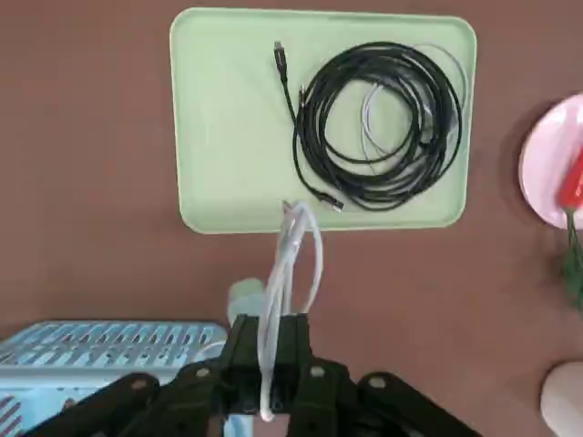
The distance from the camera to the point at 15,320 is 44.6 centimetres.
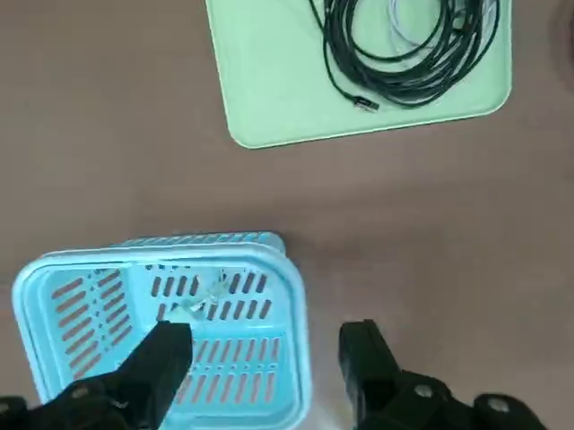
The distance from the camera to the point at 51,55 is 48.6 centimetres.
